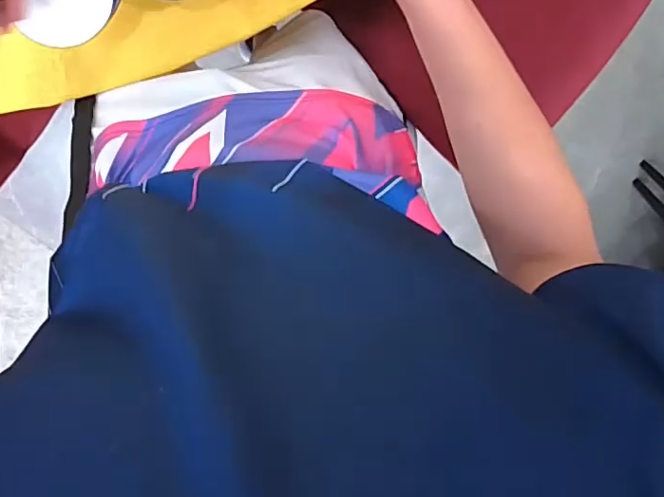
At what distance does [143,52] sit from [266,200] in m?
0.37

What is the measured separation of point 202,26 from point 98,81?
140mm

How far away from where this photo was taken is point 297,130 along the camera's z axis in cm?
47.4

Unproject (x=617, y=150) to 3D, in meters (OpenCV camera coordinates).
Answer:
(0.911, -0.268, 1.657)

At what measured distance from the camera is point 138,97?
605mm

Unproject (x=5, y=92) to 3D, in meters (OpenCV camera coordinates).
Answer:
(-0.386, -0.183, 0.599)

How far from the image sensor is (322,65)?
0.63 m

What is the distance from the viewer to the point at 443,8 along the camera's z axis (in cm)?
35.0

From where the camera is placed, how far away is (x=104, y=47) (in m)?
0.59

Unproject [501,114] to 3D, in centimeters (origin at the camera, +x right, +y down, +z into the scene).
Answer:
(11.3, -8.3, 36.2)

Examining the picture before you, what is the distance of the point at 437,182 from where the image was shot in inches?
23.37

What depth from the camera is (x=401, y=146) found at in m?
0.52

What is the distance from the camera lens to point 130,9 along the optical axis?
1.891 ft

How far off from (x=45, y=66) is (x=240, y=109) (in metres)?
0.28

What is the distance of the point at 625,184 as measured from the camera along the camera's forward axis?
5.759ft
